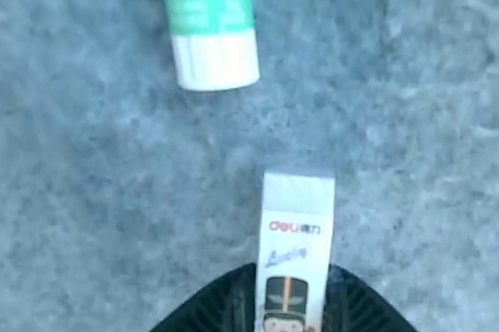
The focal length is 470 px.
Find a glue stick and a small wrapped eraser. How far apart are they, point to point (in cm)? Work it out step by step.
Glue stick: pixel (202, 7), depth ≈ 10.6 cm
Small wrapped eraser: pixel (291, 282), depth ≈ 11.9 cm
Gap across the image ≈ 6.7 cm
Depth gap = 11.9 - 10.6 = 1.3 cm
Distance = √(gap across the image² + depth gap²) = √(6.7² + 1.3²) = 6.8 cm
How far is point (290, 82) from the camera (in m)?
0.13
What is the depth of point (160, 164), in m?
0.14
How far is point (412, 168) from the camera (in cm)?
13.7
